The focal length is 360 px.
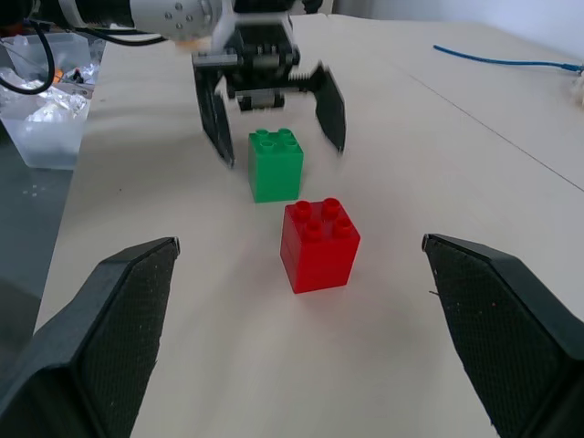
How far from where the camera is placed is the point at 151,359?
0.08m

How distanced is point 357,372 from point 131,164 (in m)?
0.22

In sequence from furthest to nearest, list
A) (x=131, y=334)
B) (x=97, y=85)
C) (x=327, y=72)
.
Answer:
(x=97, y=85)
(x=327, y=72)
(x=131, y=334)

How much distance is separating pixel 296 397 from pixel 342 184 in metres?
0.17

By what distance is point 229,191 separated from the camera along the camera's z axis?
0.858ft

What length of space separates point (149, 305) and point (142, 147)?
0.807 ft

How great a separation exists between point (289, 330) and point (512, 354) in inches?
4.86

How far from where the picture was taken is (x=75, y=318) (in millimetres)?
61

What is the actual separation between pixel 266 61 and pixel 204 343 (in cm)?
18.6

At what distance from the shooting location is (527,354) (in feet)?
0.21

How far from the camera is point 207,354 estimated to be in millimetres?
166

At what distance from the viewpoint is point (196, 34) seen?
30.6 centimetres

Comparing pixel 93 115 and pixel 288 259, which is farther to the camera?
pixel 93 115

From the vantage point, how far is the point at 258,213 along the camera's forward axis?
9.74 inches

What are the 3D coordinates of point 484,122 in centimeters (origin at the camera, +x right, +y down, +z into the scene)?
(22.1, -10.5, 39.8)

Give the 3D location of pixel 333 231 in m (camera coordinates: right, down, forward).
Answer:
(0.024, 0.007, 0.184)

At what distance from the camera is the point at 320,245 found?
18.0cm

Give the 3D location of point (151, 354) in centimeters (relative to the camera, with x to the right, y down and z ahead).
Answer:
(-3.0, 3.1, 8.1)

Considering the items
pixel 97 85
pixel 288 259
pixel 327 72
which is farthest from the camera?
pixel 97 85

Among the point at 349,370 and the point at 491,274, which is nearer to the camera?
the point at 491,274

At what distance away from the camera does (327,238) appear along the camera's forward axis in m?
0.18

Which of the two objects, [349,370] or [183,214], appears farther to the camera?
[183,214]

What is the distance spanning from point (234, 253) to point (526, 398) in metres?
0.17
